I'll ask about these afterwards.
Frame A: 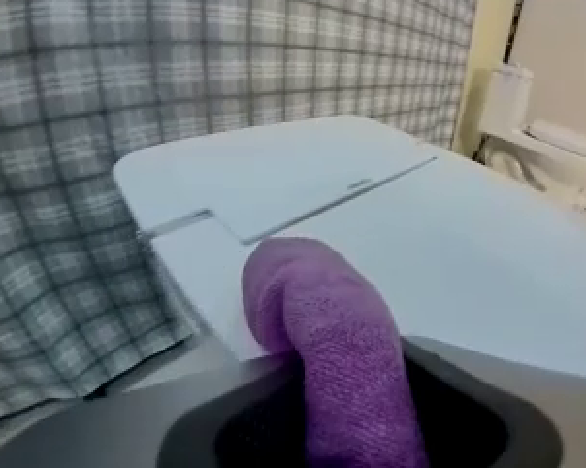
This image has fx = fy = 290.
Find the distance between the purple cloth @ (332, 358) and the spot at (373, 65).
28.3 inches
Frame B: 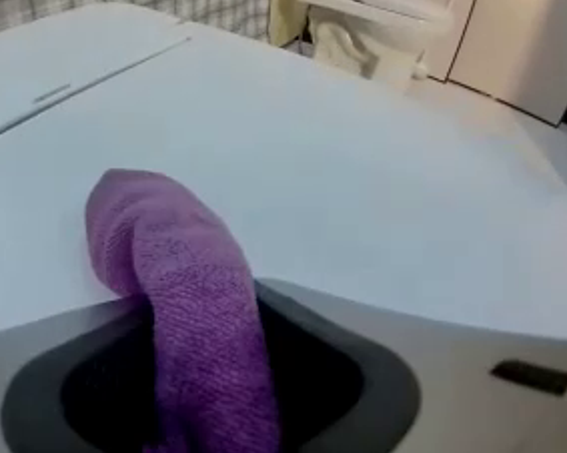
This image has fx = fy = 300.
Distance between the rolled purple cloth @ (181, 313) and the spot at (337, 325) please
1.7 inches
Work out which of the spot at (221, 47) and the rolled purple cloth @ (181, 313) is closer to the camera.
the rolled purple cloth @ (181, 313)
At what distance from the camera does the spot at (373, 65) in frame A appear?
24.4 inches
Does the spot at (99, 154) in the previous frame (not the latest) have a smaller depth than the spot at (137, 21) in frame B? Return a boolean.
false
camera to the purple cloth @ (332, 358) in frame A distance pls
3.5 inches
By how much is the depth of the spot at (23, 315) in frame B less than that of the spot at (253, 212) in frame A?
5.4 inches
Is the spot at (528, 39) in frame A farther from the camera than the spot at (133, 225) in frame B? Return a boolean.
true
